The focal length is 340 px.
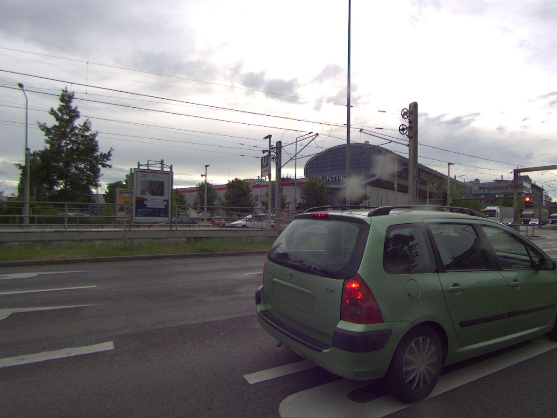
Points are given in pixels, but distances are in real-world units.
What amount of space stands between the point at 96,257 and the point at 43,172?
26.2m

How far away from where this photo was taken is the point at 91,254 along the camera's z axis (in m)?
9.62

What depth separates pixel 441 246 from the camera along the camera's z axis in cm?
340

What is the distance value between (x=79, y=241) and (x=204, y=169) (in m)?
14.2

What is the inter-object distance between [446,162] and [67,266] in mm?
23370

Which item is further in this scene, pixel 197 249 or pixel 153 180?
pixel 153 180

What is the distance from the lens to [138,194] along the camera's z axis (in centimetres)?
1267

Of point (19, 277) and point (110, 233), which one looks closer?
point (19, 277)

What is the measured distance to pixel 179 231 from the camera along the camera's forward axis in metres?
13.2

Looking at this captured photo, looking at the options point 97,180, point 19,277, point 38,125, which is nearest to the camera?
point 19,277

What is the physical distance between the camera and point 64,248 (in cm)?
1014

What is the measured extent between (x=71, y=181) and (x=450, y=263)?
34.5 metres

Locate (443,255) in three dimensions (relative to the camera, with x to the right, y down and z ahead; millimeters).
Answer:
(1657, 452, 3373)

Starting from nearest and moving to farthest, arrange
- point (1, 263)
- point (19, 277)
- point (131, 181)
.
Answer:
point (19, 277) < point (1, 263) < point (131, 181)

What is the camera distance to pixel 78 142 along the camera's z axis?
3270 centimetres

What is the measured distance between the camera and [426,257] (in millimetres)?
3324

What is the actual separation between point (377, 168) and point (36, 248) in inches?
2820

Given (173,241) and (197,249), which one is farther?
(173,241)

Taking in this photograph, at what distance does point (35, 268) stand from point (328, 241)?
8364mm

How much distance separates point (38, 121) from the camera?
103 ft

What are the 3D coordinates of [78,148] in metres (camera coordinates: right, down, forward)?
(-17.94, -5.21, 31.51)

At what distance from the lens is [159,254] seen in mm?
10482

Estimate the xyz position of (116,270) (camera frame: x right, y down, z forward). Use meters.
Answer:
(-3.68, 1.35, 7.94)
